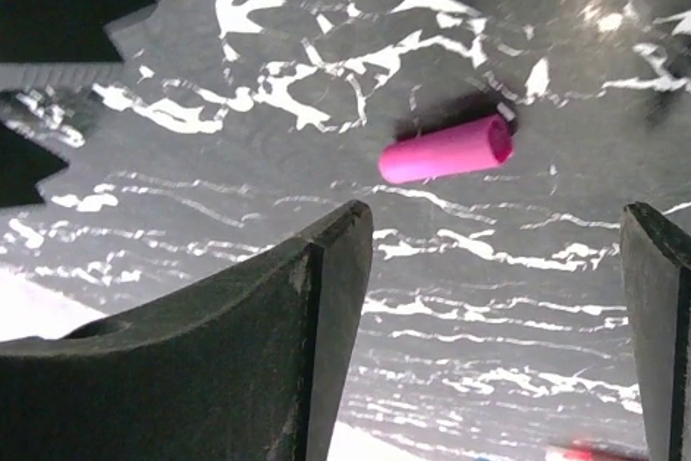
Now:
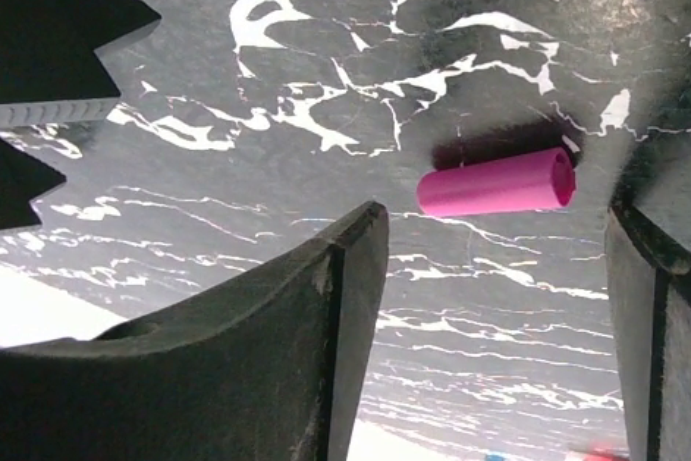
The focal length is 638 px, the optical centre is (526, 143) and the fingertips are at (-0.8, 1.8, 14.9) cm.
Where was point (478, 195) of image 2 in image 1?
[434, 164]
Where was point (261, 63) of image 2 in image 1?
[243, 47]
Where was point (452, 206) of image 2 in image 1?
[412, 176]
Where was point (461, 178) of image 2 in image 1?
[418, 148]
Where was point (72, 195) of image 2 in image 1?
[73, 185]
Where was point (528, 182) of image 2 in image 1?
[475, 150]
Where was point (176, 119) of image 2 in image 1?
[171, 102]
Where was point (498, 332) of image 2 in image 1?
[468, 311]
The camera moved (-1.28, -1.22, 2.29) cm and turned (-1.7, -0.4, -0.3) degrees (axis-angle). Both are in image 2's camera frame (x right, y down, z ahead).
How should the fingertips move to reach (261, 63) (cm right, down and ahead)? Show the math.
Match in image 1: (243, 47)
Lens distortion: small
Without the rotation = (243, 47) rotated by (1.7, 0.4, 0.3) degrees = (247, 26)
Shift in y = 26 − 63 = -37 px
Pixels from centre = 26 − 143 = -117 px
Depth = (focal length × move down − pixels from centre × move ahead) / shift = (638 × (-1.22) − (-117) × 2.29) / (-37) = (-778.36 − (-267.93)) / (-37) = -510.43 / (-37) = 13.8 cm
Right of the camera = (x − centre x) × depth / focal length = (261 − 526) × 13.8 / 638 = -5.7 cm
Down from the camera = (y − centre y) × depth / focal length = (63 − 143) × 13.8 / 638 = -1.7 cm
Offset = (right, down, depth) − fingertips = (-5.7, -1.7, 13.8) − (-0.8, 1.8, 14.9) = (-4.9, -3.5, -1.1) cm
Between the fingers? no
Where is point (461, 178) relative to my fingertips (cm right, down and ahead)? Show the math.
Match in image 1: (418, 148)
Lens distortion: small
Without the rotation = (418, 148) rotated by (1.7, 0.4, 0.3) degrees = (423, 129)
Shift in y = 129 − 178 = -49 px
Pixels from centre = 129 − 143 = -14 px
Depth = (focal length × move down − pixels from centre × move ahead) / shift = (638 × (-1.22) − (-14) × 2.29) / (-49) = (-778.36 − (-32.06)) / (-49) = -746.3 / (-49) = 15.2 cm
Right of the camera = (x − centre x) × depth / focal length = (461 − 526) × 15.2 / 638 = -1.5 cm
Down from the camera = (y − centre y) × depth / focal length = (178 − 143) × 15.2 / 638 = 0.8 cm
Offset = (right, down, depth) − fingertips = (-1.5, 0.8, 15.2) − (-0.8, 1.8, 14.9) = (-0.7, -1.0, 0.3) cm
Between the fingers? maybe
